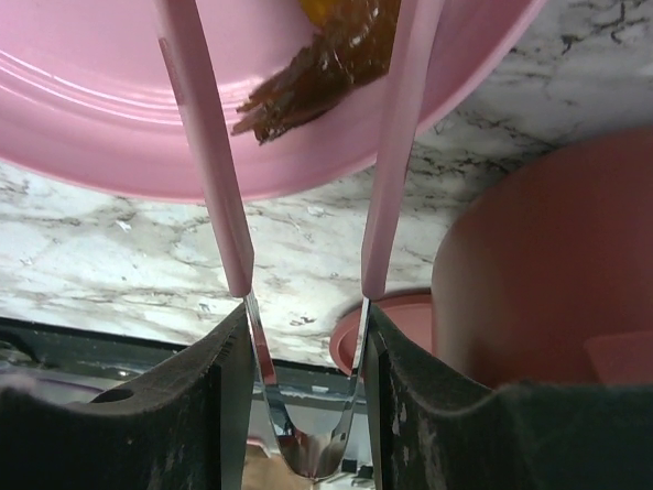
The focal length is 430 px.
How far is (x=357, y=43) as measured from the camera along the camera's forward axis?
4.37 inches

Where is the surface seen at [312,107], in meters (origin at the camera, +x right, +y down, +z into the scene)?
(-0.004, -0.040, 0.126)

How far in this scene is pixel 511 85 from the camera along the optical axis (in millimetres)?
131

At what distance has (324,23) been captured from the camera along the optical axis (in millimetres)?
109

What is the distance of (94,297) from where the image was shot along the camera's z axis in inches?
11.93

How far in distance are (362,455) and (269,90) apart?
2.601ft

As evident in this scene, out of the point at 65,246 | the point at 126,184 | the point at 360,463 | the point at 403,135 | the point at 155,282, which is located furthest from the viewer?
the point at 360,463

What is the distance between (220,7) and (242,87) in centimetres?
2.5

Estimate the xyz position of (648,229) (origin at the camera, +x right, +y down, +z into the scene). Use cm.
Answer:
(7.5, -0.4, 9.8)

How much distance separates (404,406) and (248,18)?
10.9 centimetres

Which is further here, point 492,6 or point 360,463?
point 360,463

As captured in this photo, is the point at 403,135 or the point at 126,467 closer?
the point at 126,467

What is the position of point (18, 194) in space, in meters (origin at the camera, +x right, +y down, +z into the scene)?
(-0.147, -0.024, 0.205)

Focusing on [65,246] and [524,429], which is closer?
[524,429]

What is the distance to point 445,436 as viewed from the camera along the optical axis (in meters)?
0.048

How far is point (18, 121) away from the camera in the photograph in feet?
0.464

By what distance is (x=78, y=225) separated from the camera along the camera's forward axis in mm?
224

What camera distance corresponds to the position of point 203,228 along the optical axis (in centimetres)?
21.4

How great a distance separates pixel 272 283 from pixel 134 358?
24.1 centimetres

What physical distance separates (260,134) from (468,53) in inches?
2.53

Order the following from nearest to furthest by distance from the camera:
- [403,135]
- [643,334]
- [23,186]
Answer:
[643,334], [403,135], [23,186]

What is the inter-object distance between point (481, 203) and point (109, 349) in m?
0.381

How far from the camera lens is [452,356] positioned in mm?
127
